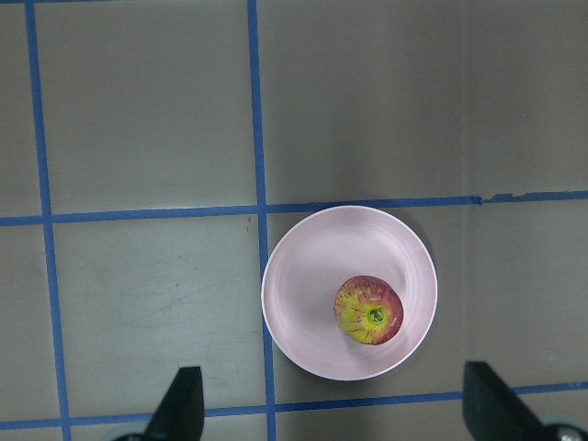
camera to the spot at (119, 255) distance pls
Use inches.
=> 19.2
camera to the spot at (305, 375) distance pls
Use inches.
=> 20.1
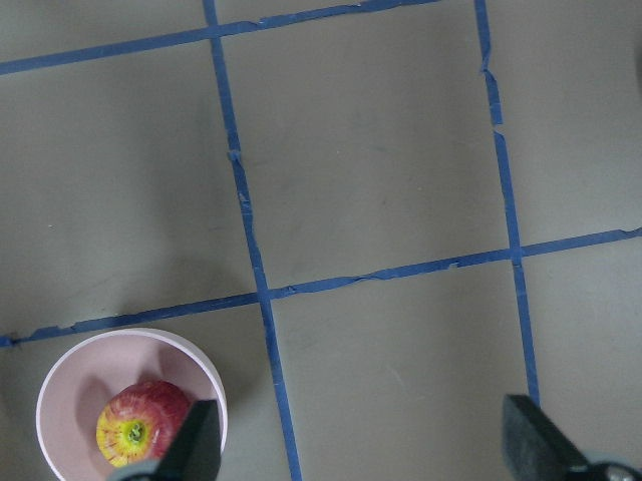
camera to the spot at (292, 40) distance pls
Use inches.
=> 16.0
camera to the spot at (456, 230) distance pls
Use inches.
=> 16.8
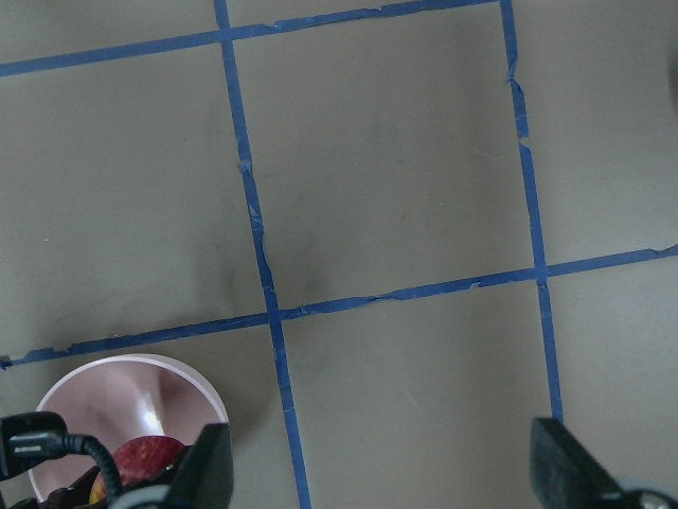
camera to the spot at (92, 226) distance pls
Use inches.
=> 16.1
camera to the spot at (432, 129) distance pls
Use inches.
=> 16.4
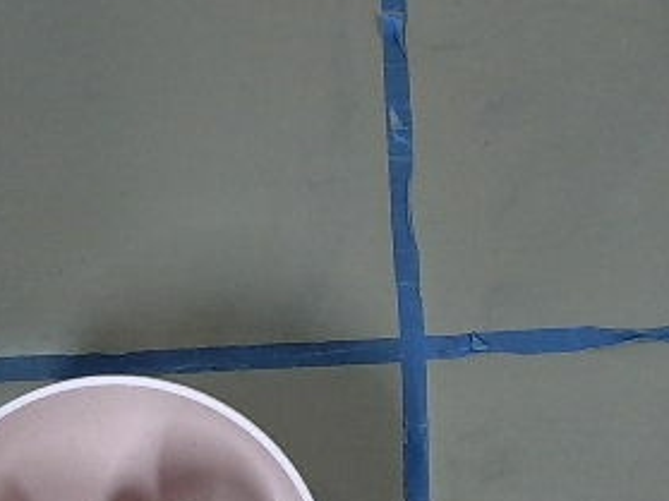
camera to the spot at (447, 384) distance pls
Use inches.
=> 17.6
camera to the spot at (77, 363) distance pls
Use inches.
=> 17.7
